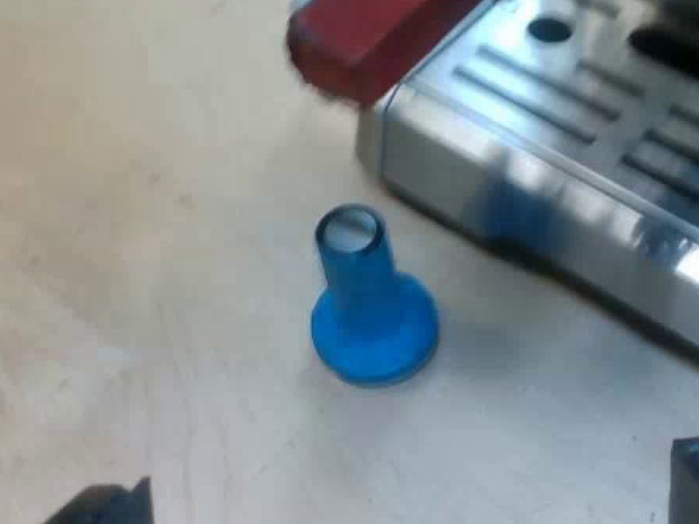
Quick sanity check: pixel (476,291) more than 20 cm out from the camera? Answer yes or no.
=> yes
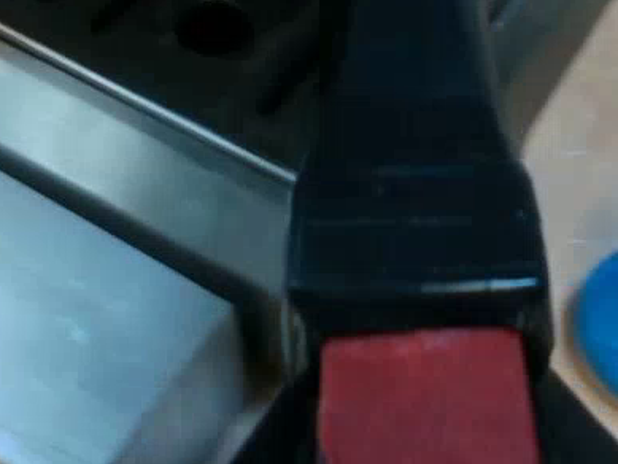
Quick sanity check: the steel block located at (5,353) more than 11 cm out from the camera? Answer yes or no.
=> yes
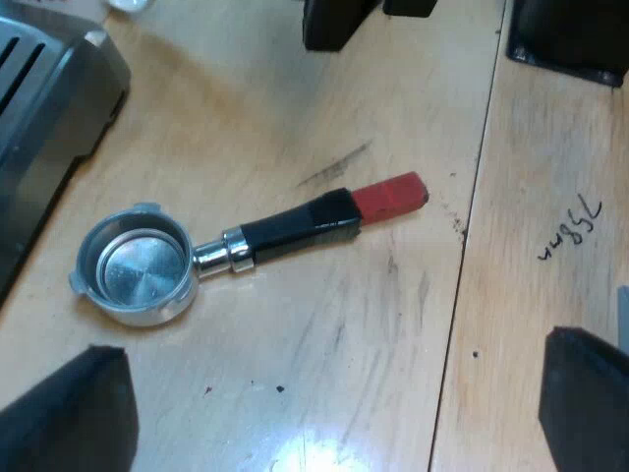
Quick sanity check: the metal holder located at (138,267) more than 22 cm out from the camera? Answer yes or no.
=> yes
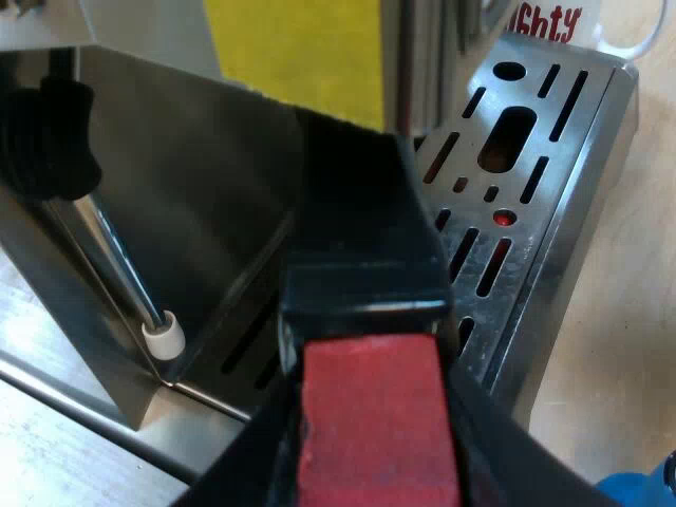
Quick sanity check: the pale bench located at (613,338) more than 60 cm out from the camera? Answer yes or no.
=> no
